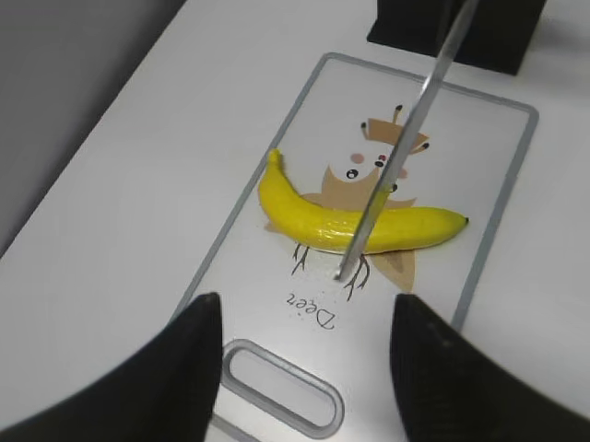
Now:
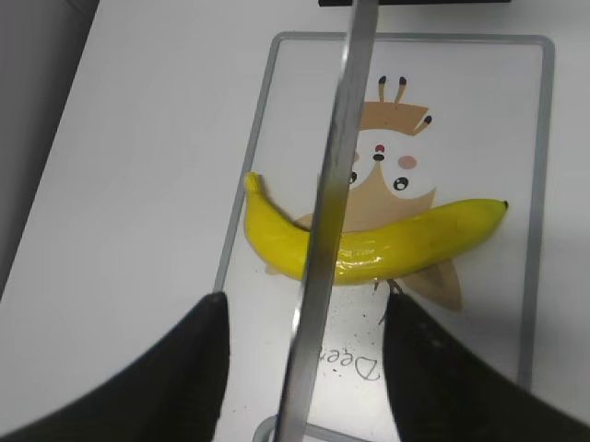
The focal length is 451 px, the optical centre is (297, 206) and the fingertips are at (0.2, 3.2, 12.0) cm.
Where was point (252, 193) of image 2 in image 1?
[272, 165]
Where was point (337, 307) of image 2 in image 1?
[314, 267]
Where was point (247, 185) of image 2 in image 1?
[270, 158]
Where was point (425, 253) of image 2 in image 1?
[394, 239]
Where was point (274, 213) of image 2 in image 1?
[286, 184]
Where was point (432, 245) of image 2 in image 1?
[401, 233]
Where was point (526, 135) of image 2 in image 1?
[498, 175]
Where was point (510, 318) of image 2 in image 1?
[447, 308]
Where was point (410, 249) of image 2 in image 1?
[383, 231]
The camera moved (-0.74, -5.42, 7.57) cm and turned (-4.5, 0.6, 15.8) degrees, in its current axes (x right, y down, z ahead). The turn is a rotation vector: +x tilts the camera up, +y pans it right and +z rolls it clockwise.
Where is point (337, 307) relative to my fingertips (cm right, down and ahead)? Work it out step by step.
Same point in image 1: (314, 267)
Lens distortion: small
Corrected for the turn = (314, 267) rotated by (4.5, -0.6, -15.8) degrees = (320, 225)
Shift in y = 225 - 307 = -82 px
Pixels from centre = 225 - 206 = 19 px
Depth = (focal length * move down - pixels from centre * move ahead) / shift = (451 * (-5.42) - 19 * 7.57) / (-82) = (-2444.42 - 143.83) / (-82) = -2588.25 / (-82) = 31.6 cm
Right of the camera = (x - centre x) * depth / focal length = (337 - 297) * 31.6 / 451 = 2.8 cm
Down from the camera = (y - centre y) * depth / focal length = (307 - 206) * 31.6 / 451 = 7.1 cm
From the fingertips = (right, down, depth) - fingertips = (2.8, 7.1, 31.6) - (0.2, 3.2, 12.0) = (2.6, 3.9, 19.6) cm
Would closing now pinch that exact spot? no
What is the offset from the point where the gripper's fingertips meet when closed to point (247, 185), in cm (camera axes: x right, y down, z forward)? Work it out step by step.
Same point in image 1: (270, 158)
Lens distortion: small
Corrected for the turn = (270, 158) rotated by (4.5, -0.6, -15.8) degrees = (248, 132)
Shift in y = 132 - 185 = -53 px
Pixels from centre = 132 - 206 = -74 px
Depth = (focal length * move down - pixels from centre * move ahead) / shift = (451 * (-5.42) - (-74) * 7.57) / (-53) = (-2444.42 - (-560.18)) / (-53) = -1884.24 / (-53) = 35.6 cm
Right of the camera = (x - centre x) * depth / focal length = (247 - 297) * 35.6 / 451 = -3.9 cm
Down from the camera = (y - centre y) * depth / focal length = (185 - 206) * 35.6 / 451 = -1.7 cm
From the fingertips = (right, down, depth) - fingertips = (-3.9, -1.7, 35.6) - (0.2, 3.2, 12.0) = (-4.1, -4.9, 23.6) cm
Would closing now pinch that exact spot? no
